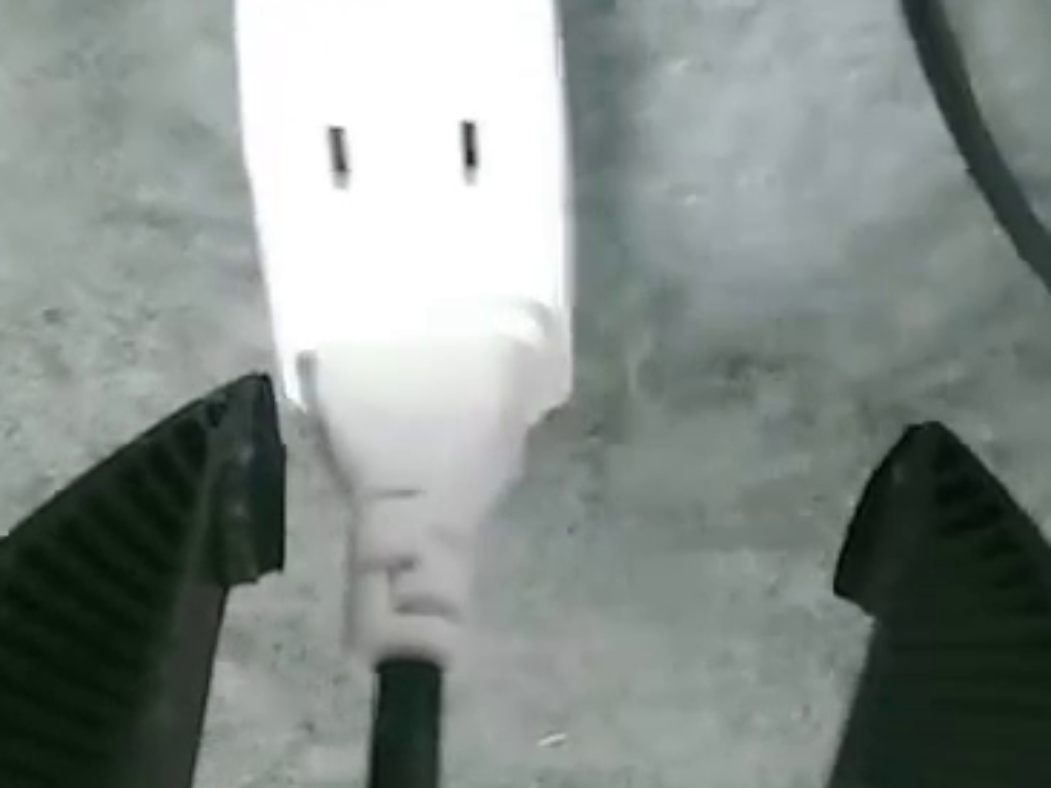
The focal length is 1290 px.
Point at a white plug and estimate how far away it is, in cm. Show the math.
Position in the image: (396, 21)
Edges: (262, 256), (568, 237)
Size in pixels = sqrt((568 - 262)^2 + (256 - 237)^2) = 307 px
Physical size: about 2.9 cm
Depth = focal length * physical size / size in pixels = 1290 * 2.9 / 307 = 12.2 cm
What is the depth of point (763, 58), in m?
0.131
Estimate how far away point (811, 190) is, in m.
0.138
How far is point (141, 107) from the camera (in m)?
0.139
